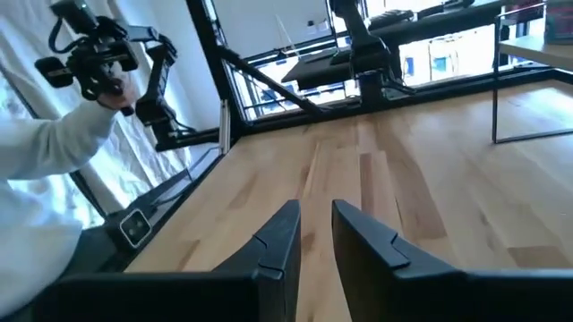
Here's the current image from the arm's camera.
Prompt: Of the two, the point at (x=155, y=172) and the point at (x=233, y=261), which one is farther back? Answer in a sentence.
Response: Of the point at (x=155, y=172) and the point at (x=233, y=261), the more remote from the camera is the point at (x=155, y=172).

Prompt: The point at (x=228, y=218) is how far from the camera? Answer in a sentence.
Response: In this image, the depth of the point at (x=228, y=218) is roughly 44.1 centimetres.

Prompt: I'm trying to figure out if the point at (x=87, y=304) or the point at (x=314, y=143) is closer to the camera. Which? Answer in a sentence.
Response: In this photo, of the point at (x=87, y=304) and the point at (x=314, y=143), the one closer to the camera is the point at (x=87, y=304).

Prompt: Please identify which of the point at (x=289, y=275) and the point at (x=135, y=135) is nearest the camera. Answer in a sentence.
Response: Comparing the point at (x=289, y=275) with the point at (x=135, y=135), the nearer to the camera is the point at (x=289, y=275).

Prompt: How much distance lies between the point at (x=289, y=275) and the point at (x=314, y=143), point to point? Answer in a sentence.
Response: The point at (x=289, y=275) and the point at (x=314, y=143) sit about 56.2 centimetres from each other.

